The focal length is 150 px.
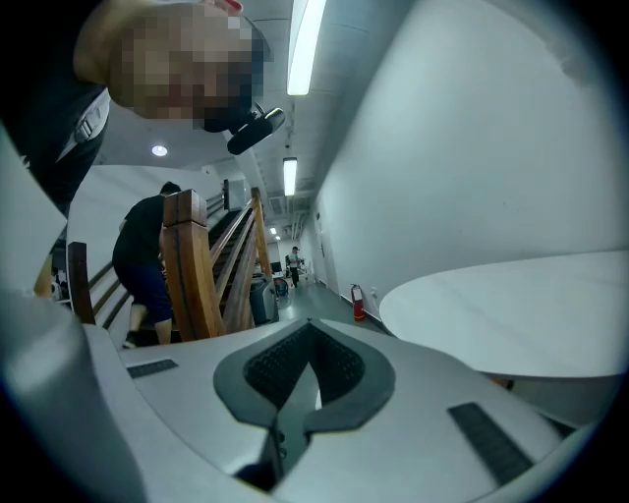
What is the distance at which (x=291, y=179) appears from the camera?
7.815 ft

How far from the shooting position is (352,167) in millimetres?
1473

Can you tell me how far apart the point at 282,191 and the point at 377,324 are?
3288 millimetres

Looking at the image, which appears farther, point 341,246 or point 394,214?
point 341,246

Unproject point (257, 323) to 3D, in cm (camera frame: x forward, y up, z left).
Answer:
(166.2, -91.6, 72.6)

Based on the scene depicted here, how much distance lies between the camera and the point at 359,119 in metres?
1.097

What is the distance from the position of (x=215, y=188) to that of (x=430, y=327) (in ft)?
17.536

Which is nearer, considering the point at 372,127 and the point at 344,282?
the point at 372,127

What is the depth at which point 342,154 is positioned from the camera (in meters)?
1.605

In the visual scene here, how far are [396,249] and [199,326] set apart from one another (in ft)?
4.314

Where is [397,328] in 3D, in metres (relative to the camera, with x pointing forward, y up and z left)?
(0.243, -0.150, -0.156)

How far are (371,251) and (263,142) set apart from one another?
205.3 centimetres

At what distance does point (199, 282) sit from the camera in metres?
0.503

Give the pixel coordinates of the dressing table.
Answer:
(511, 315)

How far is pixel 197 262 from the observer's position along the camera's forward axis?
512 mm

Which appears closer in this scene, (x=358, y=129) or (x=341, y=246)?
(x=358, y=129)

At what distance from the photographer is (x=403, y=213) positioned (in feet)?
3.085

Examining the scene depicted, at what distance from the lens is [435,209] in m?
0.676
